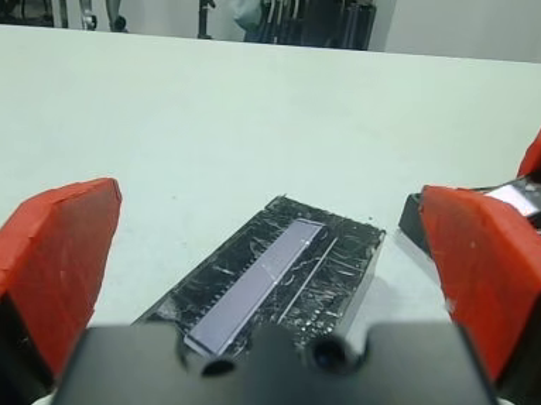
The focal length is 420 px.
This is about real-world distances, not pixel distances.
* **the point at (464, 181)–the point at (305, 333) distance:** 0.227 metres.
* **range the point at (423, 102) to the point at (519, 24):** 2.684 metres.
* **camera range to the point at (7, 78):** 0.372 metres.
